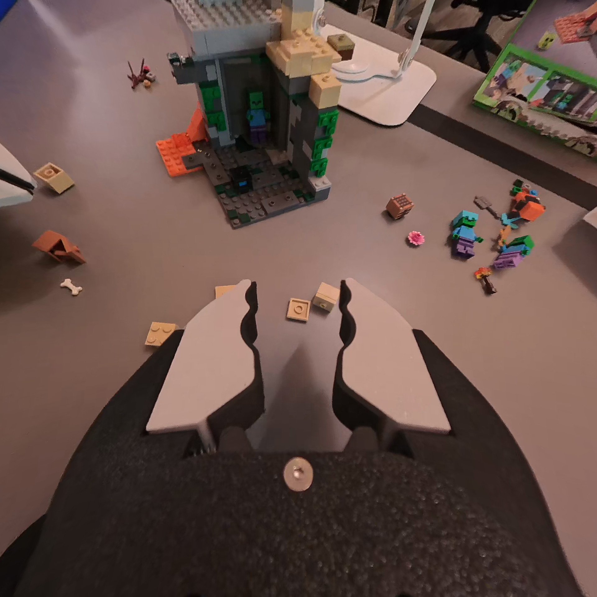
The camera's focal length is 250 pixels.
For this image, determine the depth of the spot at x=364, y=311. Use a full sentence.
Measured from the camera, the spot at x=364, y=311 is 4.0 in away.
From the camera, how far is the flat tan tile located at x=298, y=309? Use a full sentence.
Measured from the camera, the flat tan tile located at x=298, y=309 is 7.6 in away.
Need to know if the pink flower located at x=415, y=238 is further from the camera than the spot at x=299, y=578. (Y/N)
Y.
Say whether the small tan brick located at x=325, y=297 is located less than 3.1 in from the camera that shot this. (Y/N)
N.
